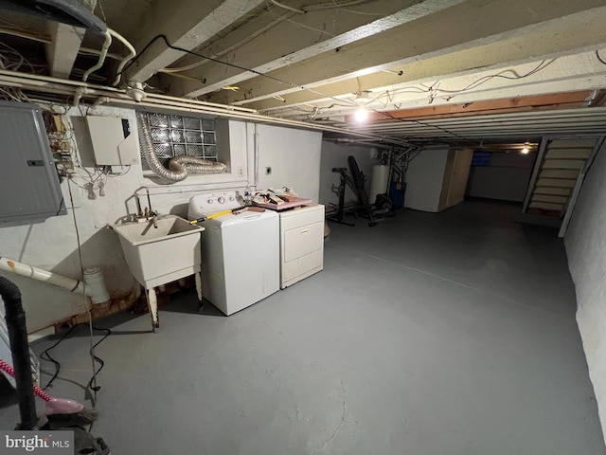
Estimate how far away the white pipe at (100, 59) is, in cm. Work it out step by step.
Endpoints: (109, 32), (83, 82)
Real size ≈ 25.4 cm
Apparent size = sqrt((109 - 83)^2 + (82 - 32)^2) = 56 px
Focal length ≈ 230 px
Depth = focal length * real size / apparent size = 230 * 25.4 / 56 = 104.3 cm
